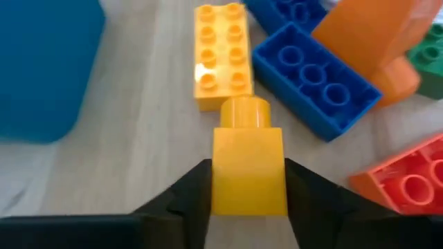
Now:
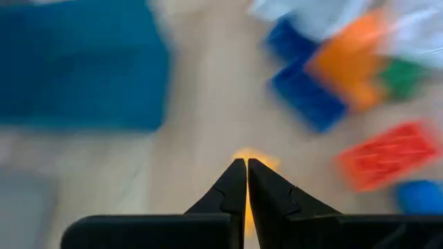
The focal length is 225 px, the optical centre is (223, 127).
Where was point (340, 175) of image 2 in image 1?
hidden
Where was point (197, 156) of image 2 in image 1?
[129, 176]
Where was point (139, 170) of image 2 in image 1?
[25, 199]
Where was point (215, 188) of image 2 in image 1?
on the gripper
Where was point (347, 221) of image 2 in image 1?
on the gripper
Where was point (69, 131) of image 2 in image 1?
out of view
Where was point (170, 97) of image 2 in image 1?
[96, 82]
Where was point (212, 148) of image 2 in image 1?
[154, 163]
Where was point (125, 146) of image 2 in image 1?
[7, 156]
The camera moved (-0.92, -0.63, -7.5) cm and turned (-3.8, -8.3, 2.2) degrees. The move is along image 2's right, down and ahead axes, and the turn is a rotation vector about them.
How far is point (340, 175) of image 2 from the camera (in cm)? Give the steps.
Same point in image 1: hidden, so can't triangulate
Depth by eye: about 18.2 cm
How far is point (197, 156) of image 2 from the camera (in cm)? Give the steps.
Same point in image 1: (129, 176)
Lens distortion: small
Without the rotation = (129, 176) rotated by (3.8, 8.3, -2.2) degrees = (168, 161)
Parallax in x = 168 - 197 = -29 px
Pixels from centre = 168 - 223 = -55 px
Depth = (focal length * move right - pixels from centre * move ahead) / parallax = (225 * (-0.92) - (-55) * (-7.5)) / (-29) = (-207 - 412.5) / (-29) = -619.5 / (-29) = 21.4 cm
